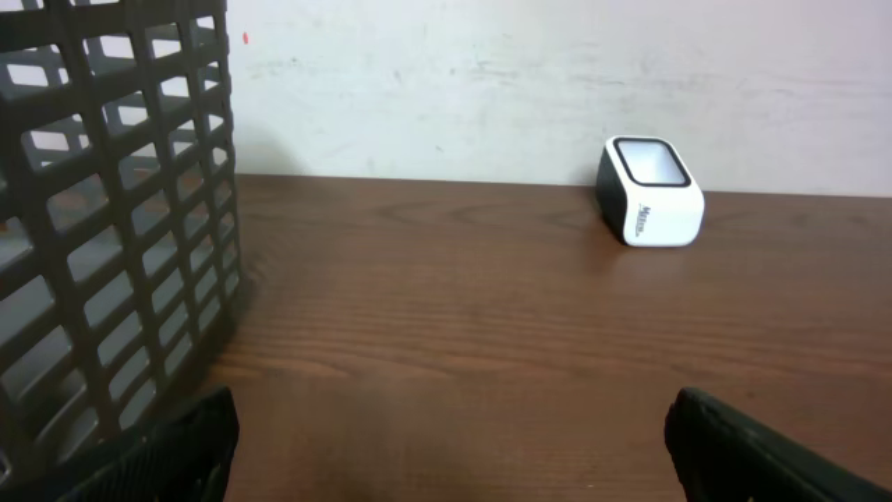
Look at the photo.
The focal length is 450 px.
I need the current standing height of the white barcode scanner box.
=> 8.4 centimeters
